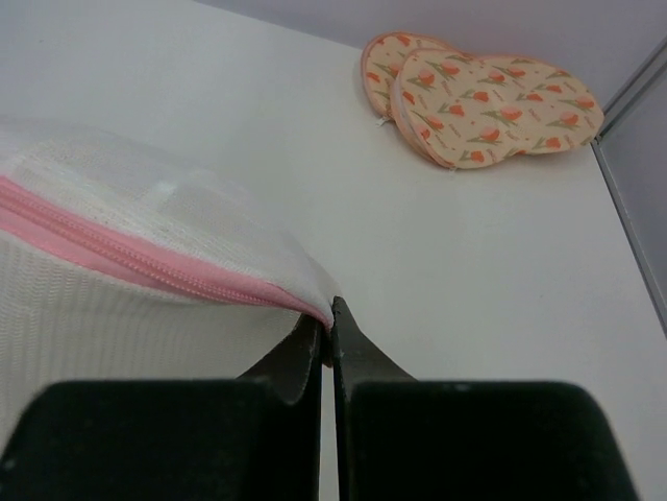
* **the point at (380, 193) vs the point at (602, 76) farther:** the point at (602, 76)
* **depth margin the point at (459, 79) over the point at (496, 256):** 0.106 meters
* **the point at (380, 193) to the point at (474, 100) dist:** 0.211 meters
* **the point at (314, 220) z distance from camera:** 0.419 meters
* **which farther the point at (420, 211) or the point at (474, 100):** the point at (474, 100)
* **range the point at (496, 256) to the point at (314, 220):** 0.204 meters
